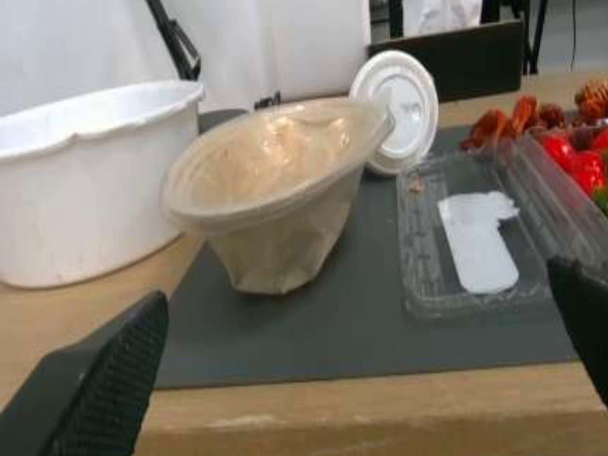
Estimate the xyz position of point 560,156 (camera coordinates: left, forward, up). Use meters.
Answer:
(-0.211, 0.375, 0.044)

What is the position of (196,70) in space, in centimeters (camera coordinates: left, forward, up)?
(16.0, 69.6, 17.6)

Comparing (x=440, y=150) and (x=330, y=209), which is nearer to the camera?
(x=330, y=209)

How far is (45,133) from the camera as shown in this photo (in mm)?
500

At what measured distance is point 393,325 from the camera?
0.263 m

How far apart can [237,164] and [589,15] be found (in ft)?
9.505

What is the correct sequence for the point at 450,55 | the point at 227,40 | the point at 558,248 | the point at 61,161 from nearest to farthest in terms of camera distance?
the point at 558,248 < the point at 61,161 < the point at 450,55 < the point at 227,40

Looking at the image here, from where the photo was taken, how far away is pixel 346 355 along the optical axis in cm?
24.8

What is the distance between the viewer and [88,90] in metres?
0.891

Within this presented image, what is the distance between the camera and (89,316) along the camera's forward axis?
33.6 centimetres

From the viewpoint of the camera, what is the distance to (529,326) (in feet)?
0.785

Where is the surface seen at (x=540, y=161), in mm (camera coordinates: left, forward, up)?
(-179, 344, 38)

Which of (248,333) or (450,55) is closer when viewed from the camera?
(248,333)

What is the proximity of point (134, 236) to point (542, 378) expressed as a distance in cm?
31.2

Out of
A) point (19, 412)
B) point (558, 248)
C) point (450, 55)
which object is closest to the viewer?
point (19, 412)

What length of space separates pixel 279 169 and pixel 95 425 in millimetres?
321

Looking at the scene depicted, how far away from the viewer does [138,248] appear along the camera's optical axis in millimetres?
391

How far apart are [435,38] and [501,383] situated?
1.786 ft

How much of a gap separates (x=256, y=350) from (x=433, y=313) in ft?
0.332

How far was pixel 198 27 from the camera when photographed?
0.833 metres

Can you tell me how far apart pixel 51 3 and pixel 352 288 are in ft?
2.663

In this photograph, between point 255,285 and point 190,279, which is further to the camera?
point 190,279

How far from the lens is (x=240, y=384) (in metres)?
0.243
